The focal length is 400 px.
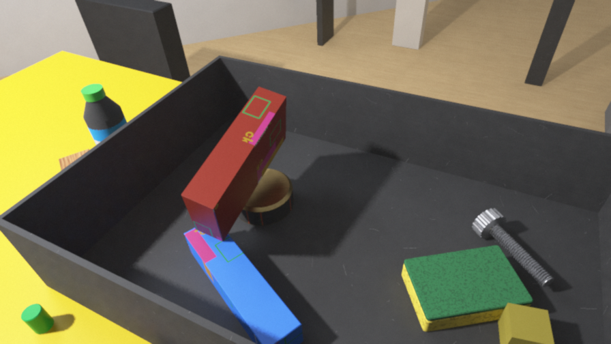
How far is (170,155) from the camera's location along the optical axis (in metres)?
0.623

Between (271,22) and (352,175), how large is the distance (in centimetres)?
233.6

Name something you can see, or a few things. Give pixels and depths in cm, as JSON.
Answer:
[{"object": "sponge", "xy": [462, 287], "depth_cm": 43.2}, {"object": "box", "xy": [245, 290], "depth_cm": 43.2}, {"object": "cylinder", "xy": [37, 319], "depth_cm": 43.3}]

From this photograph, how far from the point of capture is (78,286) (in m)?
0.421

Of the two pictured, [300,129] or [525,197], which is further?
[300,129]

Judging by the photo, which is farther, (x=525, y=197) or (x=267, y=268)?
(x=525, y=197)

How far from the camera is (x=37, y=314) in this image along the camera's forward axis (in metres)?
0.432

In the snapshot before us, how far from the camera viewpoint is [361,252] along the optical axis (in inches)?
19.99

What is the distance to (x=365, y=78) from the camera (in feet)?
7.188

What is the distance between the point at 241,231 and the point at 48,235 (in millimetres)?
225

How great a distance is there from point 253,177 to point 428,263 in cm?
22.9

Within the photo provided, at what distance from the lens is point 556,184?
54.1cm

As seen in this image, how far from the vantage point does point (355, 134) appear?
25.29 inches

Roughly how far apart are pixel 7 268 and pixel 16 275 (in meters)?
0.020

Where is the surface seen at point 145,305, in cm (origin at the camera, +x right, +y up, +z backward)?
(-14.0, -11.7, -35.4)

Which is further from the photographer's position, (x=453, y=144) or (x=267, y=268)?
(x=453, y=144)

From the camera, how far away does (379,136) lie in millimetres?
623

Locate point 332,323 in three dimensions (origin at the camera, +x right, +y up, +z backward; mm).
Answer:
(29, -165, -439)
